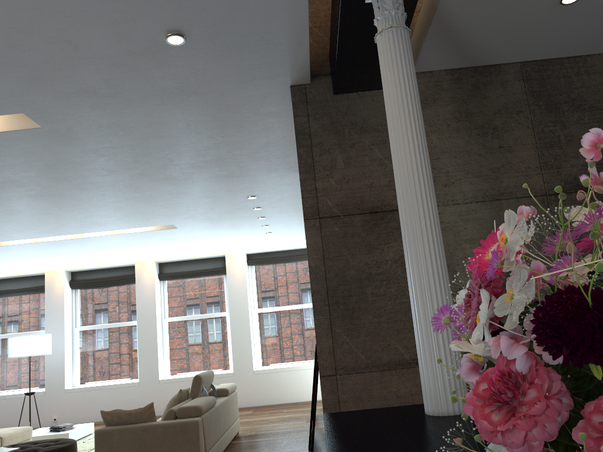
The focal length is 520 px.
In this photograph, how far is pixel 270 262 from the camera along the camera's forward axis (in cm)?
1075

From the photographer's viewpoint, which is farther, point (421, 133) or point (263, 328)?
point (263, 328)

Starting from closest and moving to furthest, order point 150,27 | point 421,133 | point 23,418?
point 421,133 < point 150,27 < point 23,418

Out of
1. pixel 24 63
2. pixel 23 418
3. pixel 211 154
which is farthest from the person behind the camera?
pixel 23 418

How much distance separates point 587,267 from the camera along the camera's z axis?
58 centimetres

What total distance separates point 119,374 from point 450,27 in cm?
961

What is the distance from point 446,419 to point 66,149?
3.76 m

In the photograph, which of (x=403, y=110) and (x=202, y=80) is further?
(x=202, y=80)

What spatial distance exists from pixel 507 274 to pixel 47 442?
17.9 feet

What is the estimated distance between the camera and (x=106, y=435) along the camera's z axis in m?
4.96

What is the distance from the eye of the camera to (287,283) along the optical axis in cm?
1079

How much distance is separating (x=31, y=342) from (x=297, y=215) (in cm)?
537

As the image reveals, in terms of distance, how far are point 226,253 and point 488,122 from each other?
7657mm

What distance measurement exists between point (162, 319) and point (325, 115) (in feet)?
26.7

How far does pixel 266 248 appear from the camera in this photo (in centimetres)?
1057

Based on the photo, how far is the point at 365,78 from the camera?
344cm

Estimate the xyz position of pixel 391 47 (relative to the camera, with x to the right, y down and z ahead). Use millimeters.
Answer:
(404, -799, 2336)

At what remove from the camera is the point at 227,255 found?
10.6 metres

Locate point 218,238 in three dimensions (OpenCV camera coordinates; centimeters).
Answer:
(-142, 22, 888)

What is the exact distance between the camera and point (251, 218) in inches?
300

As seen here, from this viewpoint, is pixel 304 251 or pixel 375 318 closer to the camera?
pixel 375 318

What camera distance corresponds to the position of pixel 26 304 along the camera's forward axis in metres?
10.9

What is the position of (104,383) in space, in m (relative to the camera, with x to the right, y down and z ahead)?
(-3.94, 3.15, 10.45)
